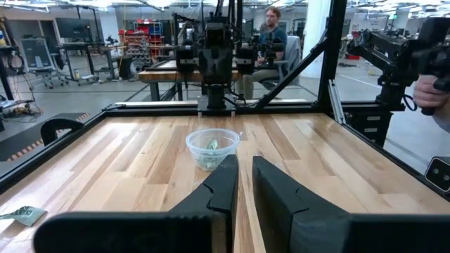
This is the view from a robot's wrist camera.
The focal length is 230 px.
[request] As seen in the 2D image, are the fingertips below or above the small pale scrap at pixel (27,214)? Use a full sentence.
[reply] In the 2D image, the fingertips are above the small pale scrap at pixel (27,214).
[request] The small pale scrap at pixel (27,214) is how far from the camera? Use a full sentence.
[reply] The small pale scrap at pixel (27,214) lies at roughly 32.3 centimeters from the camera.
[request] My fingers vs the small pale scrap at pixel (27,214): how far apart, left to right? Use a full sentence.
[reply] Measured left/right from the fingertips, the small pale scrap at pixel (27,214) sits 29.7 centimeters left.
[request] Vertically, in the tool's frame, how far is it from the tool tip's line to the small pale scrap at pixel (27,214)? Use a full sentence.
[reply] Aligning the fingers with the small pale scrap at pixel (27,214), as seen in the wrist camera, takes a vertical move of 17.1 centimeters down.
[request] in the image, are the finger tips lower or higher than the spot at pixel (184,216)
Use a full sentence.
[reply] In the image, the finger tips appear higher than the spot at pixel (184,216).
